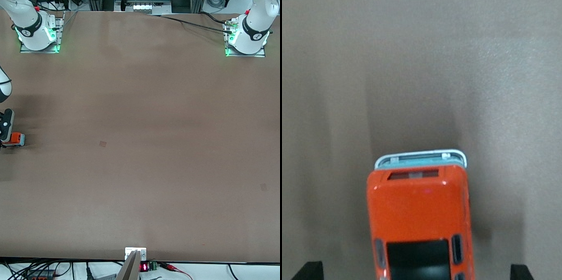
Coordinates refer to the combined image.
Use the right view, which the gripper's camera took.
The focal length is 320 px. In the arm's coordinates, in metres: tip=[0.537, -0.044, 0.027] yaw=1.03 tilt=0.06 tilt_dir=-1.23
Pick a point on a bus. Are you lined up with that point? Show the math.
Bus: pixel (421, 254)
Where the gripper would land: (419, 272)
Gap right in the image ≈ 0.004 m
Gap up in the image ≈ 0.025 m
Image right, in the arm's axes = (cos(yaw), sin(yaw)) = (cos(1.03), sin(1.03)) = (0.515, 0.857)
Image up, in the arm's axes = (-sin(yaw), cos(yaw)) = (-0.857, 0.515)
Move = gap right × image right + gap up × image up = 0.004 × (0.515, 0.857) + 0.025 × (-0.857, 0.515) = (-0.019, 0.016) m
Goal = tip + move = (0.537, -0.044) + (-0.019, 0.016) = (0.518, -0.028) m
Length of the move = √((-0.019)² + 0.016²) = 0.025 m
Lined up (within 0.02 m)? 0.025 ≥ 0.02, so no
